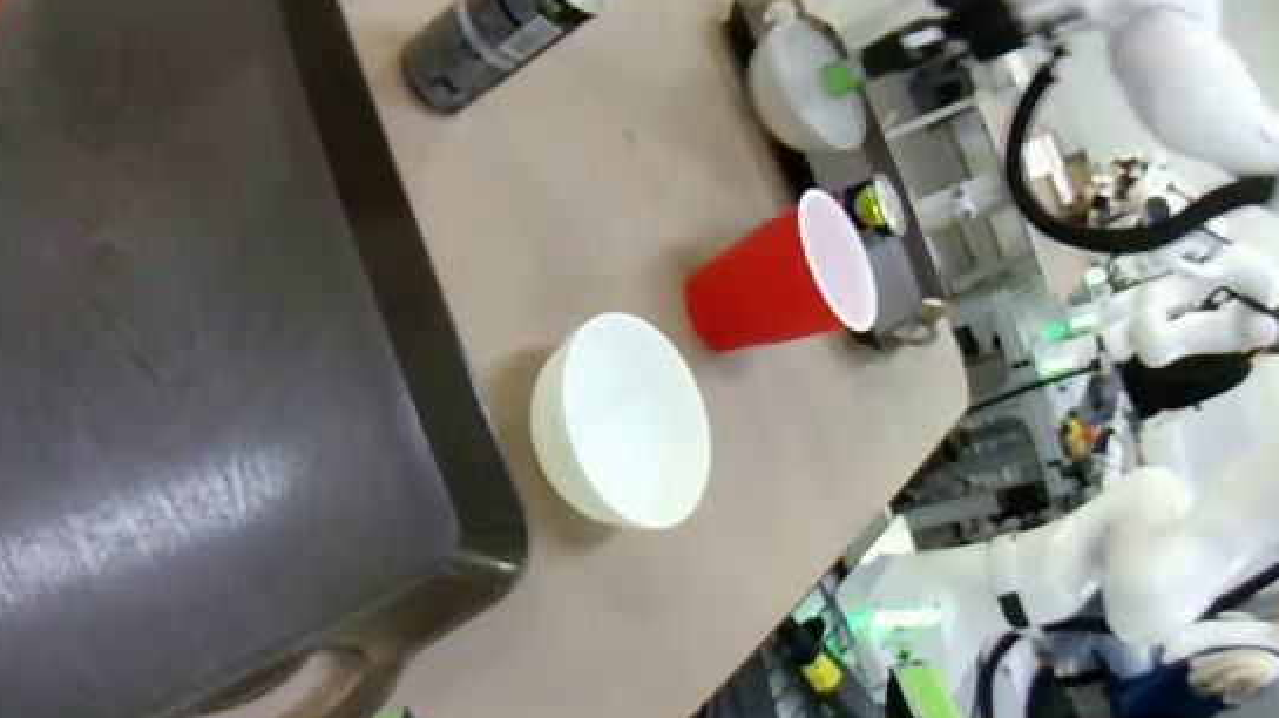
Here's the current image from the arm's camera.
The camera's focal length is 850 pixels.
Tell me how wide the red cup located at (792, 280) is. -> around 7.9 centimeters
